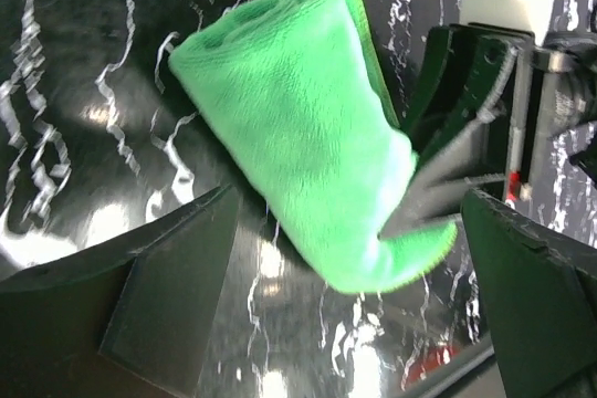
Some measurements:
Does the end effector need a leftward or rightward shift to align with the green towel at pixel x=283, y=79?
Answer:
Left
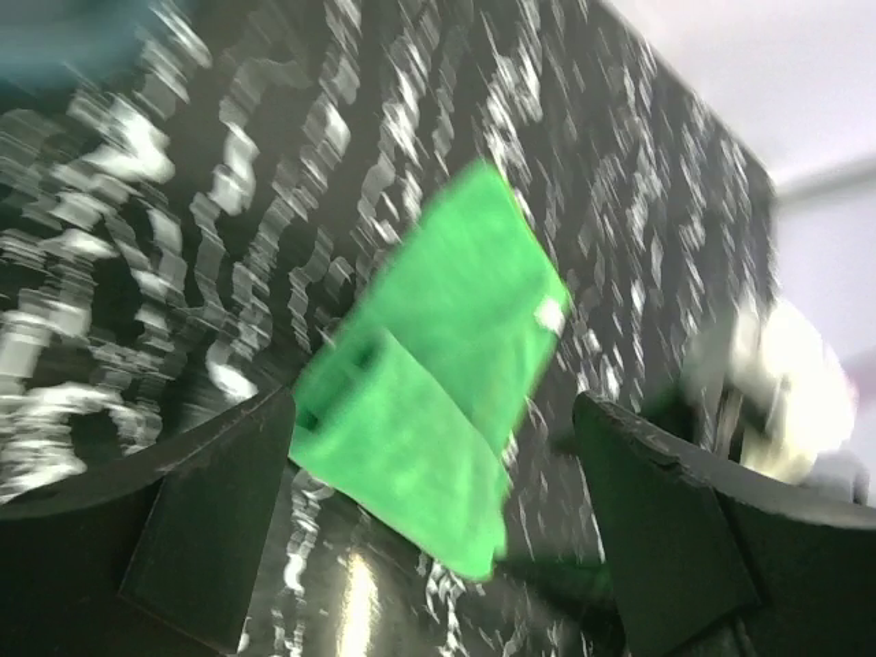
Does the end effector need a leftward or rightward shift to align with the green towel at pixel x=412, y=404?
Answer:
Left
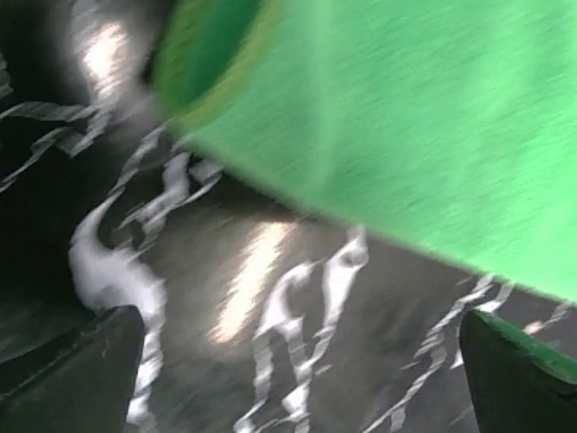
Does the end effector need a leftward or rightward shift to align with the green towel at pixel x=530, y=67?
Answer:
Right
